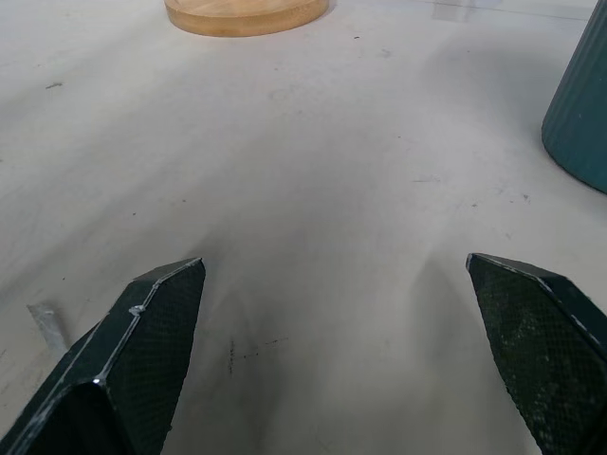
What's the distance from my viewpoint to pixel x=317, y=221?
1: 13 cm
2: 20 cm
1
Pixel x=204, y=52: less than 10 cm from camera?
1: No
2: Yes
1
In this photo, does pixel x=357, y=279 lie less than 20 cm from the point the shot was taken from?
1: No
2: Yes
2
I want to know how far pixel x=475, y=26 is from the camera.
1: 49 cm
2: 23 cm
2
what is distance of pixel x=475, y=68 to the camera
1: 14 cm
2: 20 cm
2
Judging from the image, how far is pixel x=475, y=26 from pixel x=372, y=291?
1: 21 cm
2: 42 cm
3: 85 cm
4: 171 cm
1
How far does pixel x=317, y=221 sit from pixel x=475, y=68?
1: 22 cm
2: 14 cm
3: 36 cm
2
